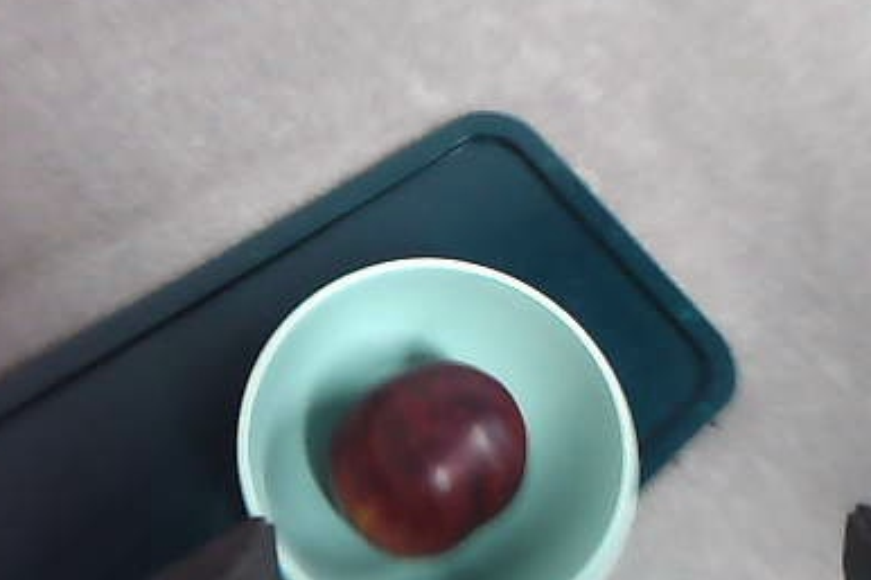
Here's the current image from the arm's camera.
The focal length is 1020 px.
Report the distance the dark maroon plum lies ahead of the fingertips along the gripper's heading. Use a full sentence.
Answer: Looking down the gripper's axis, the fingertips are behind the dark maroon plum by 170 mm.
Need to know: does aligning with the dark maroon plum require a leftward move of the jaws? Reply YES or NO.
Answer: YES
